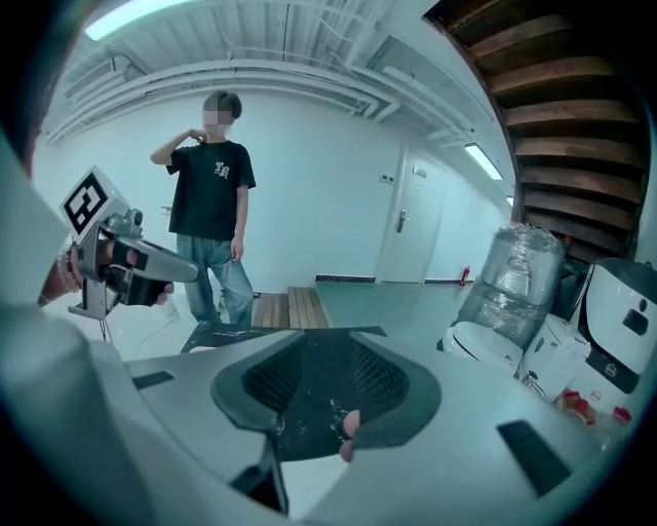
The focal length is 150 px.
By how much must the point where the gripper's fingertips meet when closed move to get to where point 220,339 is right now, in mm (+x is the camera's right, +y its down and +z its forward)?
(-230, 131, 173)

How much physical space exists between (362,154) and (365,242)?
113.6 centimetres

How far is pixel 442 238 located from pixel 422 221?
2.086 feet

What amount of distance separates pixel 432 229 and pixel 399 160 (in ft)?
4.026

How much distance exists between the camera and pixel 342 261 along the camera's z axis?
2.037 m

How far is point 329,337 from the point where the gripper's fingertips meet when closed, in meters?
0.299

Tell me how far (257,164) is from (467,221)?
3682 millimetres

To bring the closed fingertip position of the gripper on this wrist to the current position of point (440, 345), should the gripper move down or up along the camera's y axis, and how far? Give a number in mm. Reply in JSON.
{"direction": "down", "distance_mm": 628}

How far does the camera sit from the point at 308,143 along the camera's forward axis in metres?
1.516

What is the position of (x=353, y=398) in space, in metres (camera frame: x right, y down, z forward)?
(0.048, 0.254, 0.219)

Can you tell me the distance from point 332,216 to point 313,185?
1.376 ft

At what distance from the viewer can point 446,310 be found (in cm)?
169.9

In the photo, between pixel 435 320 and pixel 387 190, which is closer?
pixel 435 320

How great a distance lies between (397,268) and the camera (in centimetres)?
229.9

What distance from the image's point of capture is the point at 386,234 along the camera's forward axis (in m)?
2.074

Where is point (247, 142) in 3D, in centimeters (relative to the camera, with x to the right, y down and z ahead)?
(-86.4, -125.0, 135.9)

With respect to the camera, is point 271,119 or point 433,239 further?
point 433,239

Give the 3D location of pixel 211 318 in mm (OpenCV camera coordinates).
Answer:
(-850, 462, 947)

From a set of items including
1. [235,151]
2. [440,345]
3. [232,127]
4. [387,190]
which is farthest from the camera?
[387,190]

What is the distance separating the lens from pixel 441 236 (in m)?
2.343

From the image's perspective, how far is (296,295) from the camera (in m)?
1.772

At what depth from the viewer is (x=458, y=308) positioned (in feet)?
5.814

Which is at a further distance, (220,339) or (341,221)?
(341,221)

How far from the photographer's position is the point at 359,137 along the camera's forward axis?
1615 millimetres

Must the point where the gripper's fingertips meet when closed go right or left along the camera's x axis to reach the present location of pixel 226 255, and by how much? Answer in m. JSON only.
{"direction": "left", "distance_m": 0.587}

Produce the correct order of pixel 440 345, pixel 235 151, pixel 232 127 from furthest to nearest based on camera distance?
pixel 232 127 → pixel 440 345 → pixel 235 151

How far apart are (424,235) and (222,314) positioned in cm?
296.9
